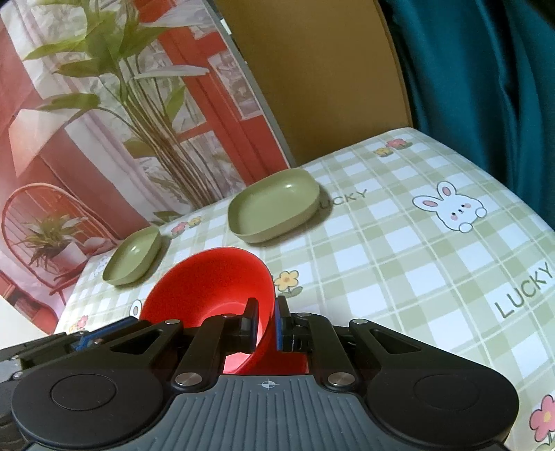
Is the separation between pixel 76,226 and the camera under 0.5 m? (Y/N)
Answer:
N
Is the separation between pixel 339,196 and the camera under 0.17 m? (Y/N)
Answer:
N
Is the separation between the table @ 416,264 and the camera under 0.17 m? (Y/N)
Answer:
N
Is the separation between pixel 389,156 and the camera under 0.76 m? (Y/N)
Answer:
Y
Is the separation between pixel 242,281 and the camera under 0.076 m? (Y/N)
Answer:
N
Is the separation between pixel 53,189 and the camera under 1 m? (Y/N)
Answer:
Y
